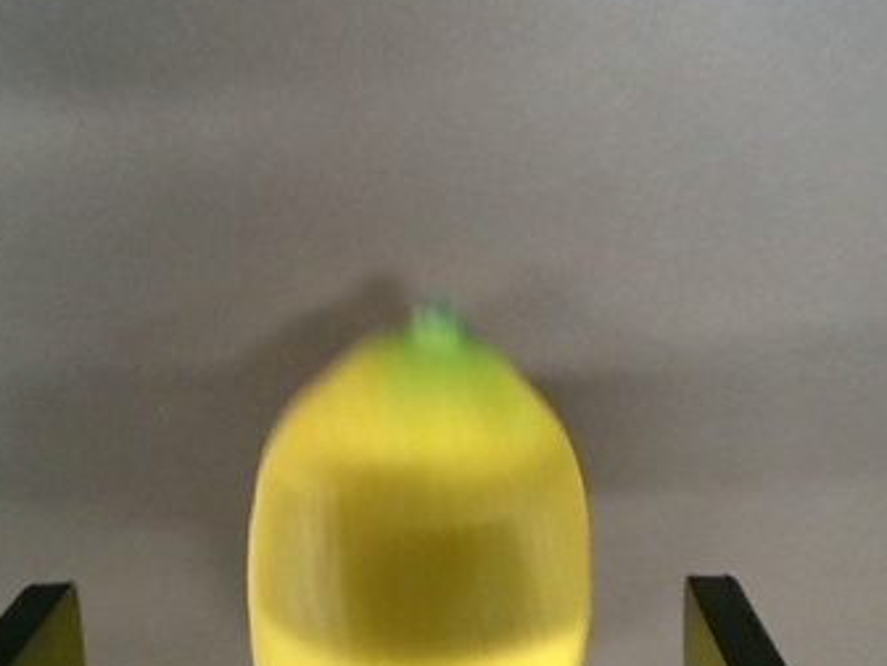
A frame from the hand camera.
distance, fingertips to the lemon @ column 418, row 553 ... 16 millimeters.
